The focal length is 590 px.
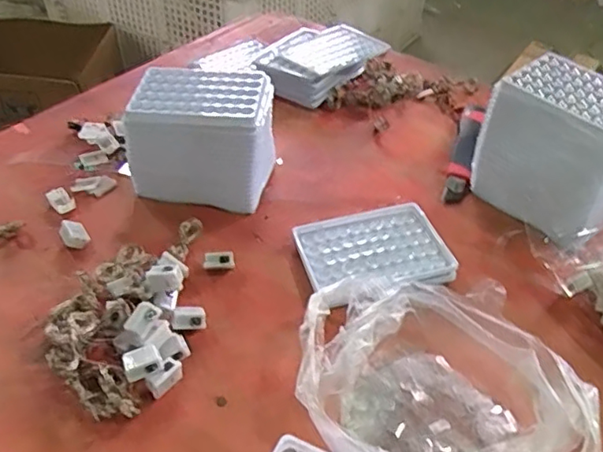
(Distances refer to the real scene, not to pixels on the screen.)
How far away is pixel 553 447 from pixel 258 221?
332 millimetres

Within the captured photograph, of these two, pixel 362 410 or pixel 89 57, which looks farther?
pixel 89 57

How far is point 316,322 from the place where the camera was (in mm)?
436

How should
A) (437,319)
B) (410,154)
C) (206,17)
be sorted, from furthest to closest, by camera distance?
1. (206,17)
2. (410,154)
3. (437,319)

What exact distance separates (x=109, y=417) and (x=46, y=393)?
0.188ft

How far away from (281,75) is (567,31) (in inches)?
74.95

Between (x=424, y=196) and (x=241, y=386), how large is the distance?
0.295 meters

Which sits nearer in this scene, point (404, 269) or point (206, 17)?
point (404, 269)

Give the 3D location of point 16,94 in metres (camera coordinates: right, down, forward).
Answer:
(-0.582, -0.268, 1.211)

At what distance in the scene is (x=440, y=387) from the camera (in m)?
0.458

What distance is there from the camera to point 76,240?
54.5 cm

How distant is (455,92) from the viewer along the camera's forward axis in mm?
781

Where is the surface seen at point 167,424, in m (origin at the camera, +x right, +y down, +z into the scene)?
(-0.097, 0.144, 0.429)

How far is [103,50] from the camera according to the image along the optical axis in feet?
4.542

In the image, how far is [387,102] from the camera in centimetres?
74.9

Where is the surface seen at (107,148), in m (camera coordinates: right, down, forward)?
(-0.216, -0.087, 0.661)

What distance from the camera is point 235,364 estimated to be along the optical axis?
1.541 ft

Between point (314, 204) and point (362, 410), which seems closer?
point (362, 410)

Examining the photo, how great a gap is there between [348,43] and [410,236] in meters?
0.356

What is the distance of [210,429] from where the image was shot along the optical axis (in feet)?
1.408

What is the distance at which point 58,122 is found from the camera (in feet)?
2.277

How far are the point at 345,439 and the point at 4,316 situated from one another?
303mm

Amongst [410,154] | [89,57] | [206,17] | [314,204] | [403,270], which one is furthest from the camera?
[89,57]
